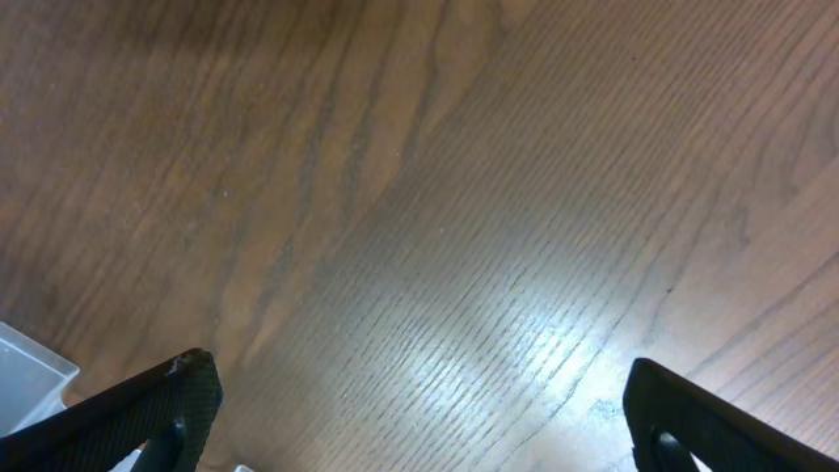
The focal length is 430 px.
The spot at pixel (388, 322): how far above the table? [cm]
0.0
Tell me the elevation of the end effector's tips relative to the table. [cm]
13.2
